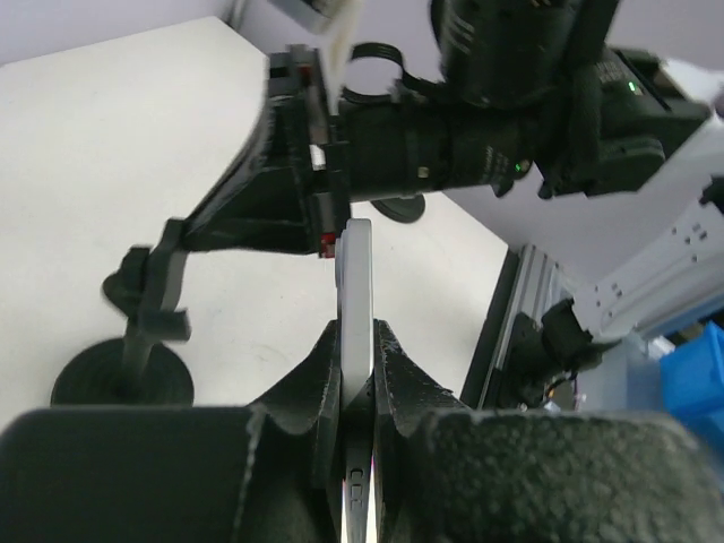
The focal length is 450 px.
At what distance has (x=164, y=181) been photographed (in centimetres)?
54.6

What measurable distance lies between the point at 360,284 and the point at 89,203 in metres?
0.475

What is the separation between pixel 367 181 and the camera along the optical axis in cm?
23.6

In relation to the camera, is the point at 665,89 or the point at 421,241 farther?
the point at 421,241

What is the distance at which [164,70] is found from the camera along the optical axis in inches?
25.97

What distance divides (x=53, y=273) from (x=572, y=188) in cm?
45.3

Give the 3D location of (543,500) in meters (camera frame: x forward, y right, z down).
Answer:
(0.030, 0.012, 0.015)

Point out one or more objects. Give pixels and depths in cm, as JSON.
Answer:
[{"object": "phone", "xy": [359, 265], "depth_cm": 12.6}, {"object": "stand", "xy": [145, 328], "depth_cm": 24.5}]

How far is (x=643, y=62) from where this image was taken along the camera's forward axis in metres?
0.257

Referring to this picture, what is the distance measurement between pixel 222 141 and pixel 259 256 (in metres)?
0.201

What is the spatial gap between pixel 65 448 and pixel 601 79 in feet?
0.910

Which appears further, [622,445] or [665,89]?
[665,89]

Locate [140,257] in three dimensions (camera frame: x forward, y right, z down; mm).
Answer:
(260, -132, -13)

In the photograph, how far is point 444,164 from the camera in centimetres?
23.7

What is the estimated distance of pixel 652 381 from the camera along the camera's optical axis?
812mm

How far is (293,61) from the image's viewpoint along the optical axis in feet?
0.716

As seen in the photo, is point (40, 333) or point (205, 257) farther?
point (205, 257)

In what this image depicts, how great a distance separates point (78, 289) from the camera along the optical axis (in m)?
0.424
